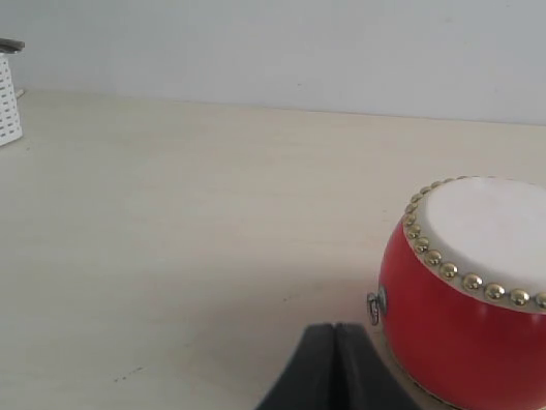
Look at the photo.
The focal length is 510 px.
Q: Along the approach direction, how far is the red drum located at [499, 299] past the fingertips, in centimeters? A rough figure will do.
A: Around 11 cm
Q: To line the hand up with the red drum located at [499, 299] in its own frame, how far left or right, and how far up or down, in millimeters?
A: Right: 77 mm; down: 43 mm
